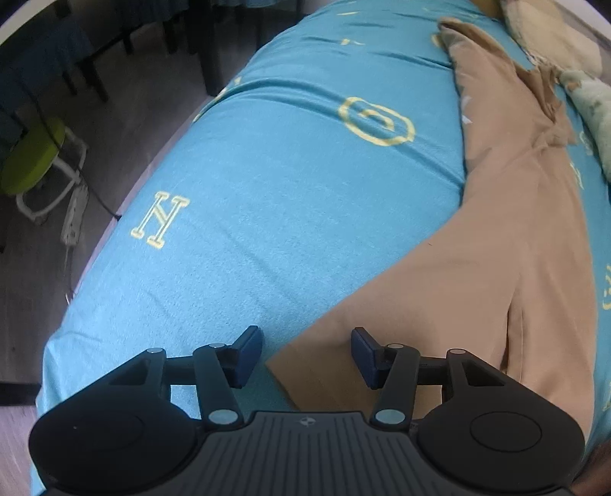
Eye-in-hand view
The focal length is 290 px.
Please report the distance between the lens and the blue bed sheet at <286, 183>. 206 mm, roughly.
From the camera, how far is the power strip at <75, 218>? The camera is 571 mm from the power strip at <75, 218>.
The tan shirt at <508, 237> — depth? The depth is 192 mm.
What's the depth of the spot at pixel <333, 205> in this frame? 202 mm from the camera.
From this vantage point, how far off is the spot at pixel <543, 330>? It's roughly 164 mm from the lens.
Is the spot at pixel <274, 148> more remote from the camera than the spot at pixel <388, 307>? yep
